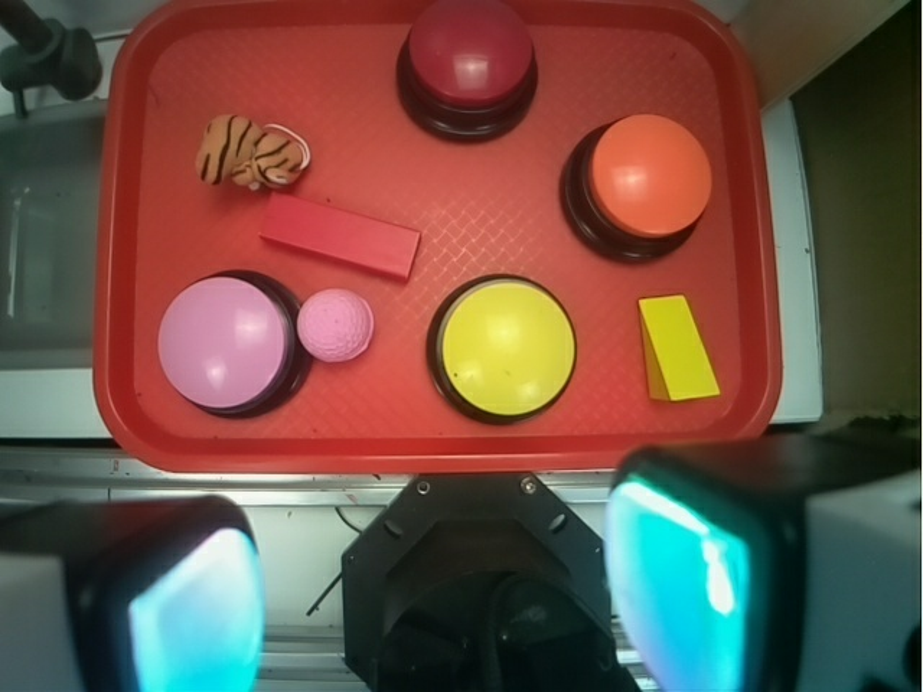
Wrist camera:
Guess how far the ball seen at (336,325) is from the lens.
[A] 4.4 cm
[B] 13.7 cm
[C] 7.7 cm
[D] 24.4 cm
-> [D] 24.4 cm
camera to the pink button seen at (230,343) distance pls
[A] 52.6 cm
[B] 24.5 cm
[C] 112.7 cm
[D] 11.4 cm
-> [B] 24.5 cm
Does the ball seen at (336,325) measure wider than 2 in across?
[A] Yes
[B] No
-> [B] No
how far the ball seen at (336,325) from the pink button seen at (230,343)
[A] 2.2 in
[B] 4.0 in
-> [A] 2.2 in
